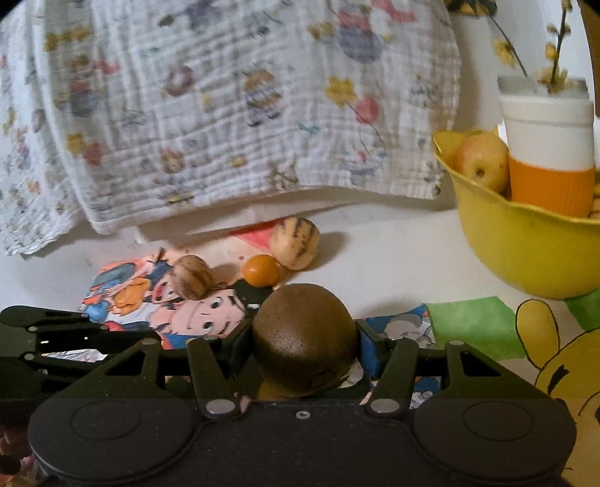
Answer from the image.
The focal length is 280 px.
- true width of the small orange ball-shaped fruit at column 261, row 271: 0.038 metres.
- the teddy-bear printed white blanket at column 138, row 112 z distance from camera: 0.240 metres.
- the small brown round fruit at column 190, row 272 distance from viewpoint: 0.280 metres.
- lens-to-small orange ball-shaped fruit at column 261, row 271 distance: 0.273 metres.
